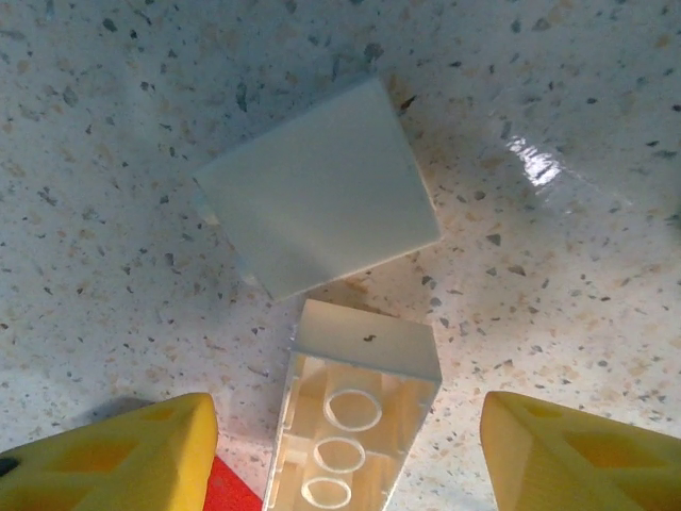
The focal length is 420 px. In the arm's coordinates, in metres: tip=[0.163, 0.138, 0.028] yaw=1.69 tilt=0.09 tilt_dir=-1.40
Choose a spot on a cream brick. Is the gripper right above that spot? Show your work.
Cream brick: pixel (362, 343)
Going straight down, the gripper lands at: (348, 409)
Offset right in the picture ≈ 0.003 m
Offset up in the picture ≈ 0.016 m
Picture right, in the arm's axes = (cos(yaw), sin(yaw)) = (cos(1.69), sin(1.69)) = (-0.119, 0.993)
Picture up, in the arm's axes = (-sin(yaw), cos(yaw)) = (-0.993, -0.119)
Move = offset right × picture right + offset up × picture up = 0.003 × (-0.119, 0.993) + 0.016 × (-0.993, -0.119) = (-0.016, 0.001) m
New position = tip + move = (0.163, 0.138) + (-0.016, 0.001) = (0.147, 0.139) m
Distance to move = √((-0.016)² + 0.001²) = 0.016 m
Lined up (within 0.02 m)? 0.016 < 0.02, so yes
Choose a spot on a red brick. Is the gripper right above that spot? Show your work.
Red brick: pixel (231, 493)
Going straight down, the gripper lands at: (348, 409)
Offset right in the picture ≈ -0.040 m
Offset up in the picture ≈ -0.059 m
Picture right, in the arm's axes = (cos(yaw), sin(yaw)) = (cos(1.69), sin(1.69)) = (-0.119, 0.993)
Picture up, in the arm's axes = (-sin(yaw), cos(yaw)) = (-0.993, -0.119)
Move = offset right × picture right + offset up × picture up = -0.040 × (-0.119, 0.993) + (-0.059) × (-0.993, -0.119) = (0.063, -0.033) m
New position = tip + move = (0.163, 0.138) + (0.063, -0.033) = (0.226, 0.105) m
Distance to move = √(0.063² + (-0.033)²) = 0.071 m
Lined up (within 0.02 m)? 0.071 ≥ 0.02, so no
